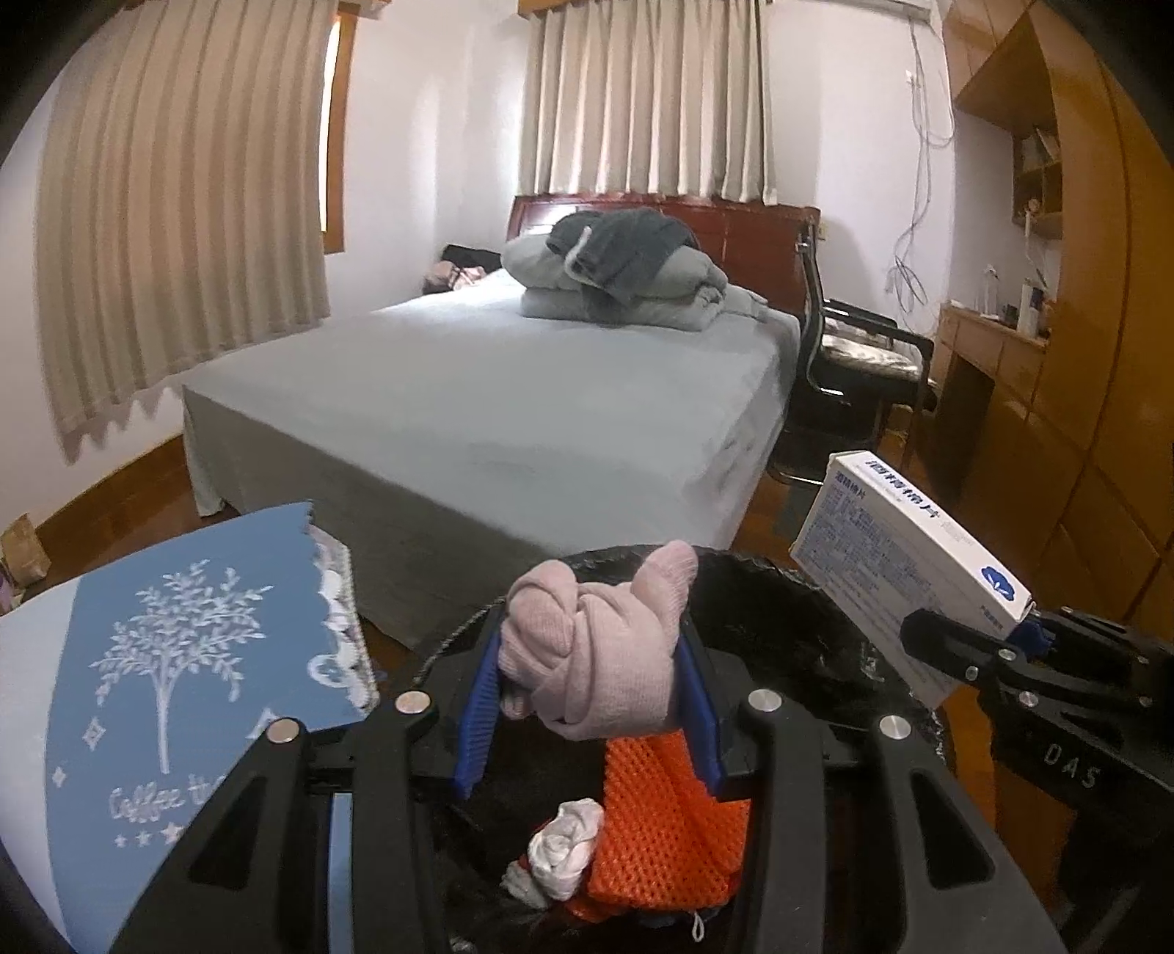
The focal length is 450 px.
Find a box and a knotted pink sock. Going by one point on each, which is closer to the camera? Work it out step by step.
Box: pixel (878, 544), depth: about 14.7 cm
Knotted pink sock: pixel (585, 657), depth: about 9.6 cm
Compare the depths: 9.6 < 14.7
Closer: knotted pink sock
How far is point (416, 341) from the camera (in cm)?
116.5
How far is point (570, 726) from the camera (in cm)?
9.4
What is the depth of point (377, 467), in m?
0.60
